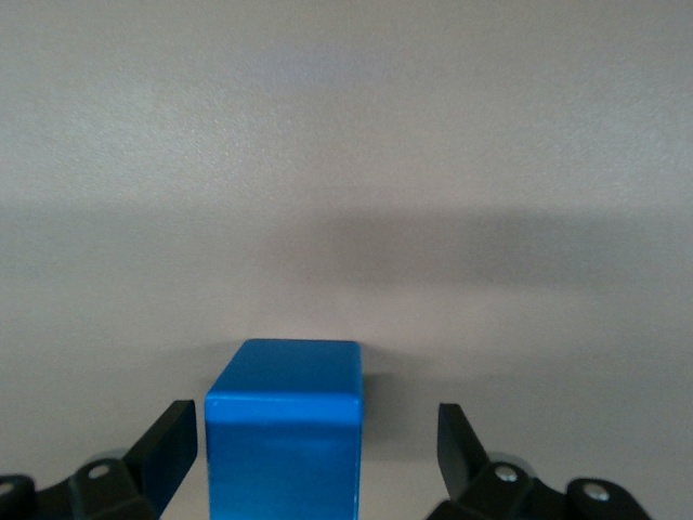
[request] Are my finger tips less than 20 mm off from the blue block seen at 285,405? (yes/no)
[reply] No.
